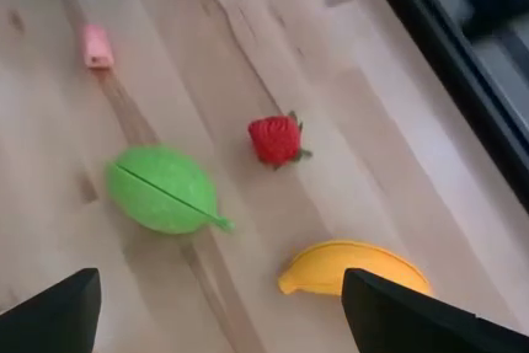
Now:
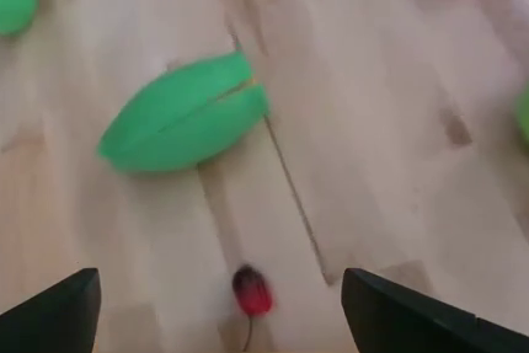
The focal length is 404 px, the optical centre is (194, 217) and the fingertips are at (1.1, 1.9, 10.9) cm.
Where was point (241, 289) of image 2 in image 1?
out of view
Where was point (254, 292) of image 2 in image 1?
out of view
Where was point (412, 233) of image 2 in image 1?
[57, 266]
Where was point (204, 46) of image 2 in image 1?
out of view
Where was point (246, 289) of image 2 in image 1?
out of view
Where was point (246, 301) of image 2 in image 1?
out of view
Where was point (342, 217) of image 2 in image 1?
[6, 259]
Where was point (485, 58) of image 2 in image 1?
[107, 136]
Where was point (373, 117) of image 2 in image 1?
[31, 180]
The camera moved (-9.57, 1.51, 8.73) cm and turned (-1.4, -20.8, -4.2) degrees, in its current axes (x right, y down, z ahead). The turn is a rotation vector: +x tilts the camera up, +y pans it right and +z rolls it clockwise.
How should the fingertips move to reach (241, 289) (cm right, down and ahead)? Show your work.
Match in image 1: out of view, so can't triangulate
Depth ≈ 18.7 cm
Right of the camera = (x - centre x) * depth / focal length = (241 - 194) * 18.7 / 404 = 2.2 cm
Down from the camera = (y - centre y) * depth / focal length = (289 - 217) * 18.7 / 404 = 3.3 cm
From the fingertips = (right, down, depth) - fingertips = (2.2, 3.3, 18.7) - (1.1, 1.9, 10.9) = (1.1, 1.4, 7.8) cm
Between the fingers? no
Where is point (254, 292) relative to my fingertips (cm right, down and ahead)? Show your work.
Match in image 1: out of view, so can't triangulate
Depth ≈ 18.5 cm
Right of the camera = (x - centre x) * depth / focal length = (254 - 194) * 18.5 / 404 = 2.7 cm
Down from the camera = (y - centre y) * depth / focal length = (292 - 217) * 18.5 / 404 = 3.4 cm
From the fingertips = (right, down, depth) - fingertips = (2.7, 3.4, 18.5) - (1.1, 1.9, 10.9) = (1.6, 1.5, 7.6) cm
Between the fingers? no
